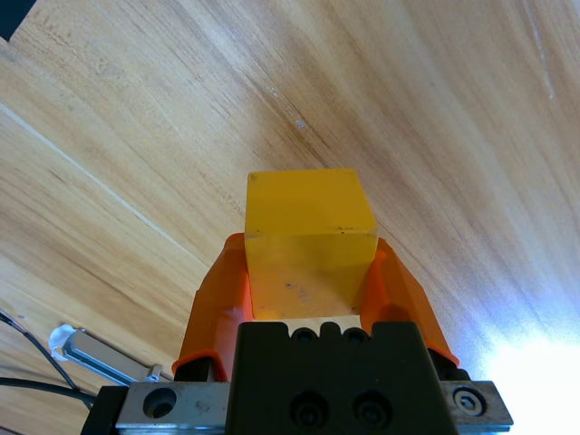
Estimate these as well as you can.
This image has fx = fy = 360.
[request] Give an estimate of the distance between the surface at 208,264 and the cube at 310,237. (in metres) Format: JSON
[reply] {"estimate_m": 0.121}
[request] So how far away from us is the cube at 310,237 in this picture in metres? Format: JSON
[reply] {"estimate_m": 0.111}
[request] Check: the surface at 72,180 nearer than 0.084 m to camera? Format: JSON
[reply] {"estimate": false}
